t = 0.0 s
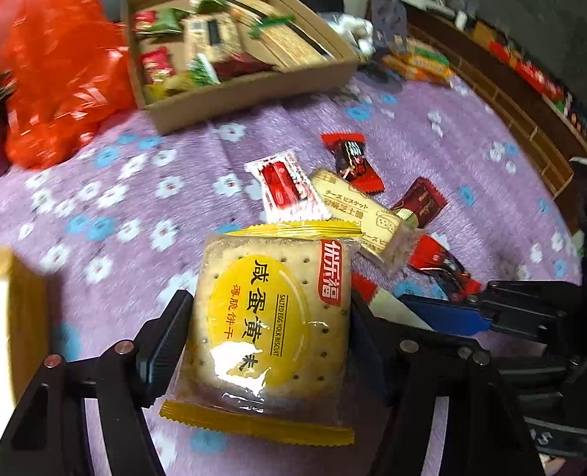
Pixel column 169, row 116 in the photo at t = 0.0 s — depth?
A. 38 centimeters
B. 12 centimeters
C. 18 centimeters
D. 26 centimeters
C
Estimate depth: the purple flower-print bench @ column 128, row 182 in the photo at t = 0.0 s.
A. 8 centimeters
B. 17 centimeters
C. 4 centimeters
B
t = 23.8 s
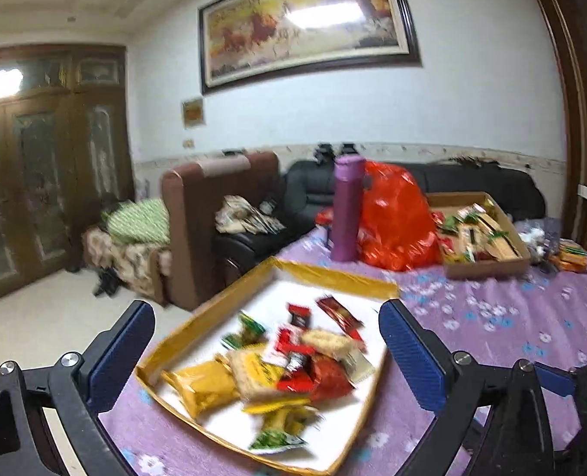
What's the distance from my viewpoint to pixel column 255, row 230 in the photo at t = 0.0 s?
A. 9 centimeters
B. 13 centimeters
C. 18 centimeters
B
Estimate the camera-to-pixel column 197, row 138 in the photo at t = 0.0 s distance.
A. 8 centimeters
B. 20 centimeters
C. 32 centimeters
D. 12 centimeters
B
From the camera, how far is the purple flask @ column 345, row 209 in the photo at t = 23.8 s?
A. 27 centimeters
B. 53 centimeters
B
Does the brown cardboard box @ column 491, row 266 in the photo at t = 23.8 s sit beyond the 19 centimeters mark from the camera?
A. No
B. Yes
B
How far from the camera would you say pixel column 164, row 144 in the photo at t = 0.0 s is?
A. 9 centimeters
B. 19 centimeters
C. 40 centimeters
B
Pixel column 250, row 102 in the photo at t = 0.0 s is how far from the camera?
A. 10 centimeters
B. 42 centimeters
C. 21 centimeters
C
